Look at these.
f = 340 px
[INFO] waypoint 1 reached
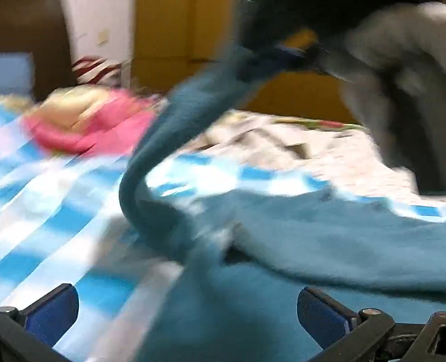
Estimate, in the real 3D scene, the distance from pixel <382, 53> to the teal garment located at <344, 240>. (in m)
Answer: 0.290m
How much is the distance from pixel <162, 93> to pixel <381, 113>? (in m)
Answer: 2.213m
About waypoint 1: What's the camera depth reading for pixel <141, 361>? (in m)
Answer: 0.205m
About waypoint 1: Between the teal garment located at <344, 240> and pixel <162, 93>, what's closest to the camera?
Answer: the teal garment located at <344, 240>
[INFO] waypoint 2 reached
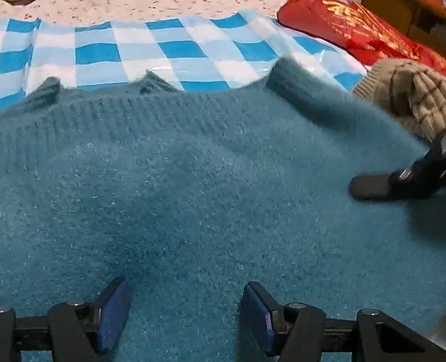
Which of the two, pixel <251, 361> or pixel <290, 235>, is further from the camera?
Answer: pixel <290, 235>
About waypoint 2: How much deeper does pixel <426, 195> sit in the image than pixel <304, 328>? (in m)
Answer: 0.096m
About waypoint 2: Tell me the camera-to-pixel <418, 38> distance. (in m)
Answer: 1.160m
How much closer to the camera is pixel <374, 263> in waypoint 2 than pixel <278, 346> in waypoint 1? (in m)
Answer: 0.058m
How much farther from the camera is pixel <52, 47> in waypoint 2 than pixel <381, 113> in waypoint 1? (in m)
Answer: 0.214m
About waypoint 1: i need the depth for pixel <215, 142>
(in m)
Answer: 0.771m
